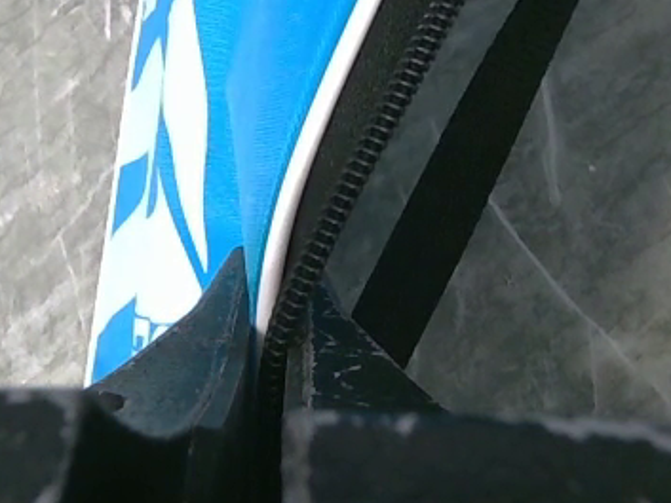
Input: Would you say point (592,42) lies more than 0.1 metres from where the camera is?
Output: yes
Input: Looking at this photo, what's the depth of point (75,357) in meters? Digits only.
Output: 0.278
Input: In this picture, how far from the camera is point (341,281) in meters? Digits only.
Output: 0.256
